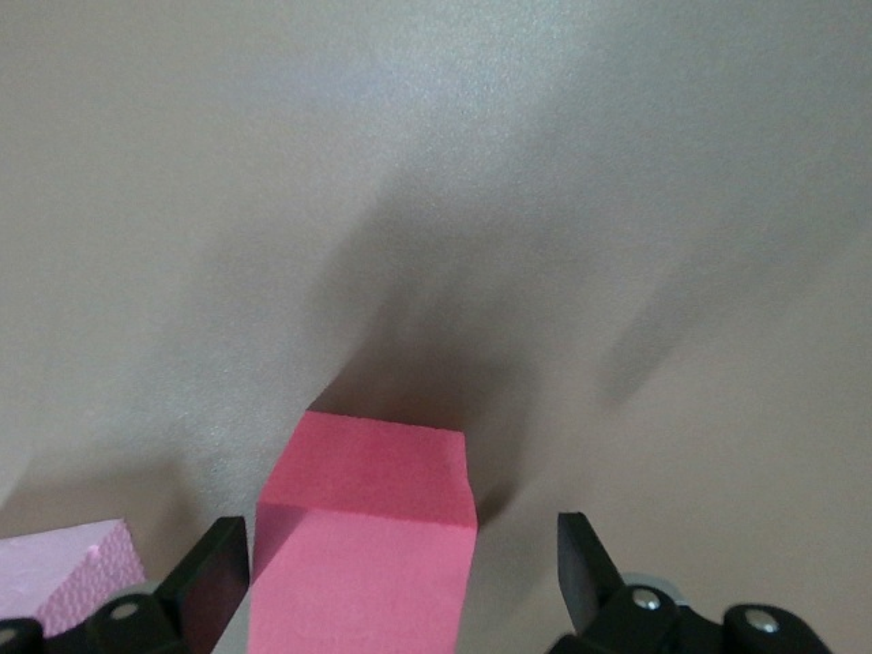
Measured left/right from the fingertips, the pale pink block located at <59, 572> sits 5 inches to the left.
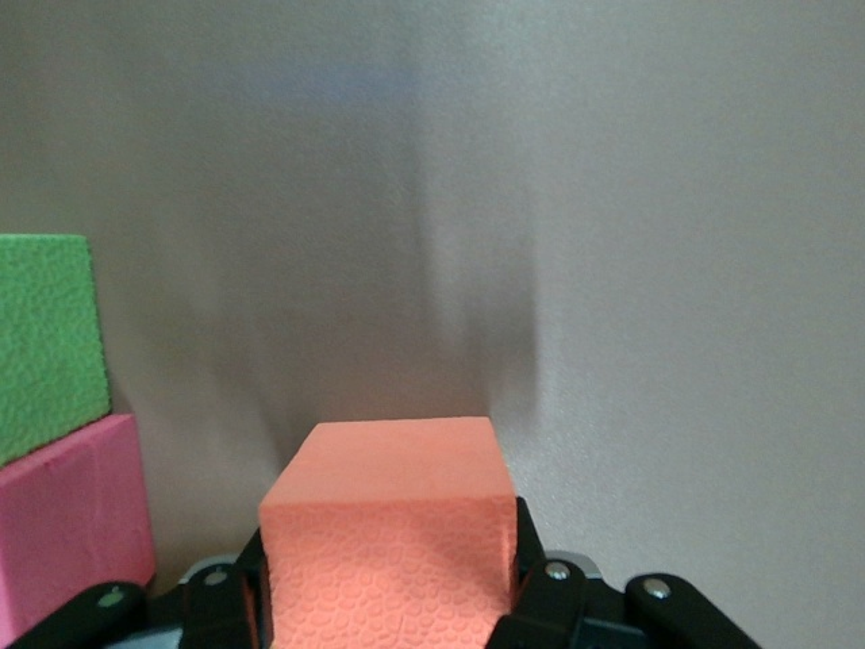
Measured left/right from the fingertips, the pink block located at <73, 499> sits 4 inches to the left.
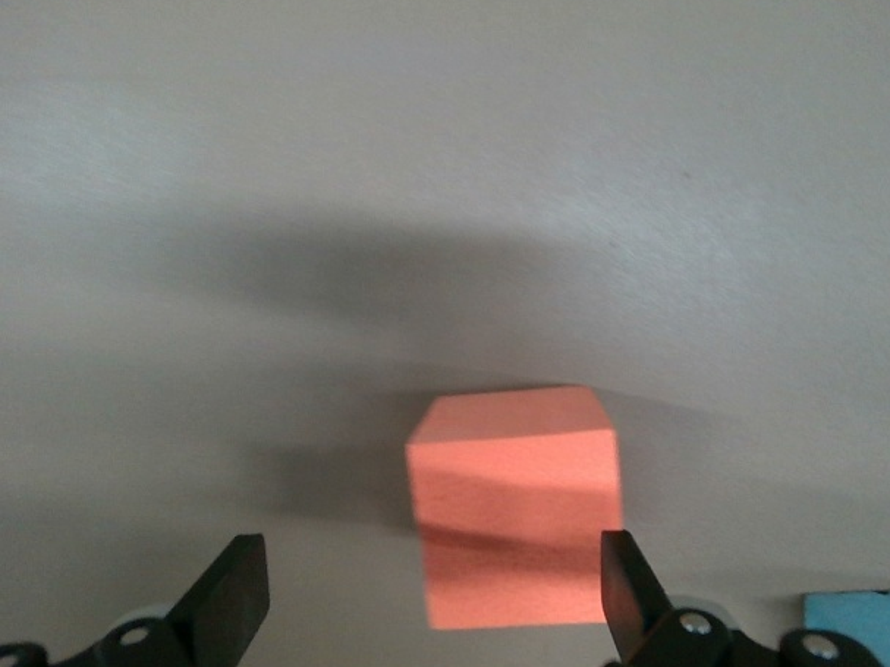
Measured left/right from the fingertips, the orange block located at <513, 469> sits 1 inch to the right.
